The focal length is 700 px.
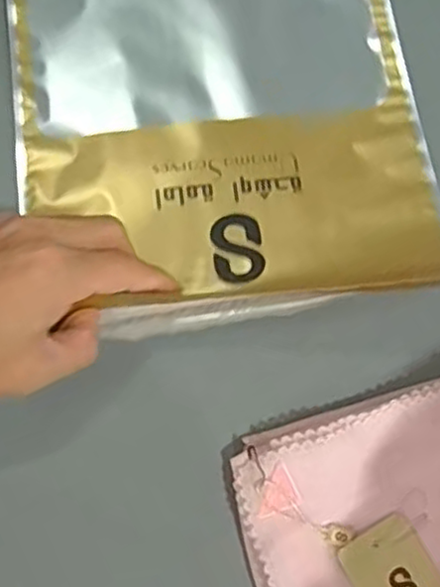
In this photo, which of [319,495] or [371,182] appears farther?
[371,182]

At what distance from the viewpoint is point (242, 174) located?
42.4 cm

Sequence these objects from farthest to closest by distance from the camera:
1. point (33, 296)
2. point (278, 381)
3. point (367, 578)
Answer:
point (278, 381)
point (367, 578)
point (33, 296)

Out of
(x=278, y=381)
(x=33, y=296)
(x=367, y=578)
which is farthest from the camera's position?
(x=278, y=381)

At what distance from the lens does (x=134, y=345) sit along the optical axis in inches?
15.11

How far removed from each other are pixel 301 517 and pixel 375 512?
0.04 metres

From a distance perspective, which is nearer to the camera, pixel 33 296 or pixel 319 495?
pixel 33 296

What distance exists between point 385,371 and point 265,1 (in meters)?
0.25

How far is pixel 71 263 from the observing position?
32.5 centimetres

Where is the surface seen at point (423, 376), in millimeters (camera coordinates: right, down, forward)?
(113, 46, 397)

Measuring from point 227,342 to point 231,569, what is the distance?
0.12 meters

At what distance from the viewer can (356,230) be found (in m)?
0.41

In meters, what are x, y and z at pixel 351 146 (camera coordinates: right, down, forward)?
(0.080, -0.090, 0.435)

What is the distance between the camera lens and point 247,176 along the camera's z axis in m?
0.42

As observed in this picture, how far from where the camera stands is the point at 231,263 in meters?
0.41

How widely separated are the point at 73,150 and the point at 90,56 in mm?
67

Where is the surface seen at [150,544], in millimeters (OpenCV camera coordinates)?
(-37, 134, 376)

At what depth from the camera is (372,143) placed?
0.43m

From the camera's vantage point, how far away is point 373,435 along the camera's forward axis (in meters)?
0.37

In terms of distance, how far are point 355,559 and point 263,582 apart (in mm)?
47

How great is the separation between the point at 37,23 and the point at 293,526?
338mm

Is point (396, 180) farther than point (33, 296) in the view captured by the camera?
Yes

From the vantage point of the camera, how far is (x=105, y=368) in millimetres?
381
